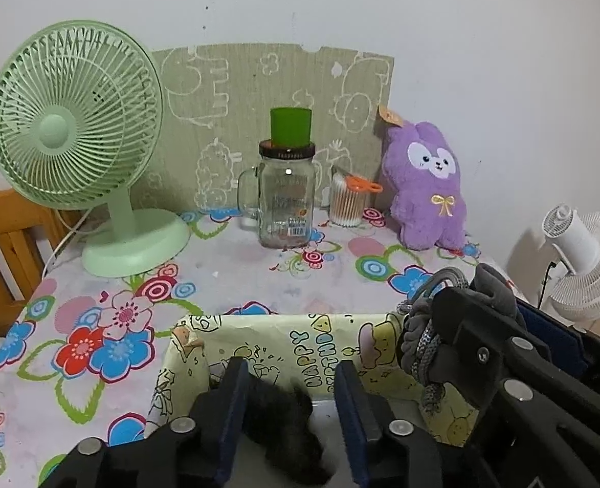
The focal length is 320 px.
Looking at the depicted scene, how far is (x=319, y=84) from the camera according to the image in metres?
0.460

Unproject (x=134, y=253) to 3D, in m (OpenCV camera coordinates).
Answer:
(-0.219, 0.007, 0.376)

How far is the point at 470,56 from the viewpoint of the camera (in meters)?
0.446

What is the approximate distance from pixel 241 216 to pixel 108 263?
0.228 m

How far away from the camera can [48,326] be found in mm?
276

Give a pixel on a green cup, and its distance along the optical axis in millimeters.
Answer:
(291, 126), 365 millimeters

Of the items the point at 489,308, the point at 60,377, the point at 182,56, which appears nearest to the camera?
the point at 489,308

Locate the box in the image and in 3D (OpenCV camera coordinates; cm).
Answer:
(265,332), at (-2.1, 5.3, 18.3)

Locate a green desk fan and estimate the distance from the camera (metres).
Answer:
(75, 132), 0.230 metres

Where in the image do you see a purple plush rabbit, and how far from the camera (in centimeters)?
(429, 184), 44.1 centimeters

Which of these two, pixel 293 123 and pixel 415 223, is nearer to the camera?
pixel 293 123

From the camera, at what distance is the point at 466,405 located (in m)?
0.162

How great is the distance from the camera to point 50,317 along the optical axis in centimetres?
28.8

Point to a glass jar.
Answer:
(286, 204)

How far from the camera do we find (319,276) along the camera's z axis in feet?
1.272

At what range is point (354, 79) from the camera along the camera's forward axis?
461 millimetres

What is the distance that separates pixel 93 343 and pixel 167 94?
37.7cm

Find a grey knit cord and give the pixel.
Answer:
(431,353)

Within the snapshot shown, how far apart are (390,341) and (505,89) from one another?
0.600 m

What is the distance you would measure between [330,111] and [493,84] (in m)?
0.345

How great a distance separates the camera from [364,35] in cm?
42.2

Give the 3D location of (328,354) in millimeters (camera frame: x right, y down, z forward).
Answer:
(19, 71, 196)

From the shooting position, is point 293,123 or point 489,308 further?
point 293,123
